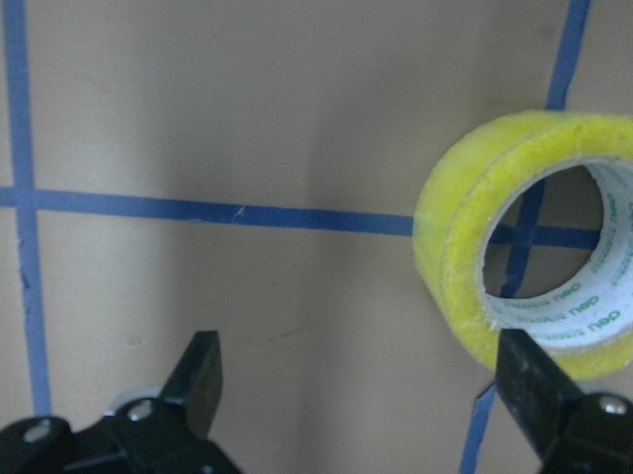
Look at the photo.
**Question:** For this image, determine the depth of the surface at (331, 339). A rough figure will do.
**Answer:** 0.24 m

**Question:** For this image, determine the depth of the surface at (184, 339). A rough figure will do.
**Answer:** 0.24 m

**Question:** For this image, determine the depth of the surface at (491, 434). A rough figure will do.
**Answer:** 0.26 m

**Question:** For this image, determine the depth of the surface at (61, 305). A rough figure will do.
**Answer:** 0.23 m

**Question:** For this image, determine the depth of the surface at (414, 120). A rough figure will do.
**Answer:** 0.21 m

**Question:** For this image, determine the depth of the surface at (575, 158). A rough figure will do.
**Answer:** 0.16 m

